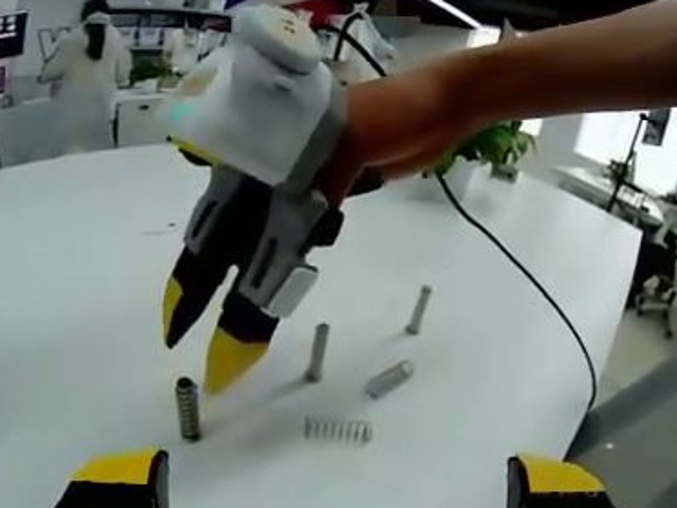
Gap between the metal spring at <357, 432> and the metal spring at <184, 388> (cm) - 8 centimetres
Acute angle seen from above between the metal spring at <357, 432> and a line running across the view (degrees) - 5 degrees
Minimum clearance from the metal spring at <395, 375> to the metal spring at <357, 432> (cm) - 3 centimetres
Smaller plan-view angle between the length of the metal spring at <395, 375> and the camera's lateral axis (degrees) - 42 degrees
